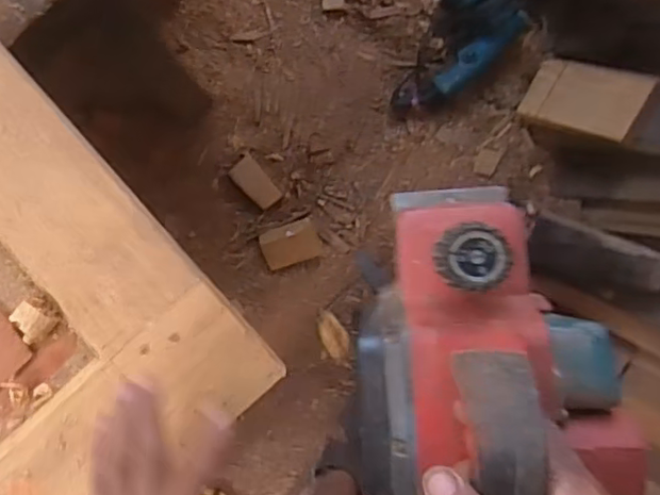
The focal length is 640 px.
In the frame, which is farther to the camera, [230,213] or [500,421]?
[230,213]

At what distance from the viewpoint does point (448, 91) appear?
1.095 m

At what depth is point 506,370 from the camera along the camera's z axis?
0.359 meters

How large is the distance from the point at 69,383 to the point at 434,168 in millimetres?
801

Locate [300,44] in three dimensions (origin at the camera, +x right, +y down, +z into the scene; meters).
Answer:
(-0.053, -0.352, 1.104)

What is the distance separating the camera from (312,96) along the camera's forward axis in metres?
1.116

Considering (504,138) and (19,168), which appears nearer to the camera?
(19,168)

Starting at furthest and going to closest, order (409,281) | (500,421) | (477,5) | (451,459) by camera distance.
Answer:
1. (477,5)
2. (409,281)
3. (451,459)
4. (500,421)

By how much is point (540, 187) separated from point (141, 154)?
668mm

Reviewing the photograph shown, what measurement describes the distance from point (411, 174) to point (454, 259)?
0.764 metres

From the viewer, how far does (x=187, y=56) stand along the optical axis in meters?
1.034

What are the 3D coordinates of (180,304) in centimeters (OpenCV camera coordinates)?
(-11.5, 4.4, 48.0)

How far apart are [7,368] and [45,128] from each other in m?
0.194

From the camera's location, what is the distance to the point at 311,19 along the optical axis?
1.099 meters

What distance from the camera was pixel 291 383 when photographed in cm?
115.8

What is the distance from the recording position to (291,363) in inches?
45.29

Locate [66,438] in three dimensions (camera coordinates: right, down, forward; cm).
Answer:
(-20.2, 14.7, 47.1)

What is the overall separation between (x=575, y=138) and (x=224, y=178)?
0.553 meters

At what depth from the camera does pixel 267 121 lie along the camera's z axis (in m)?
1.108

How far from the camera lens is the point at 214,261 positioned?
1.134 m

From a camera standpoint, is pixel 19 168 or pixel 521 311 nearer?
pixel 521 311

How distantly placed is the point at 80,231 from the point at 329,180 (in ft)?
2.273

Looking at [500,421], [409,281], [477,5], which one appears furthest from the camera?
[477,5]
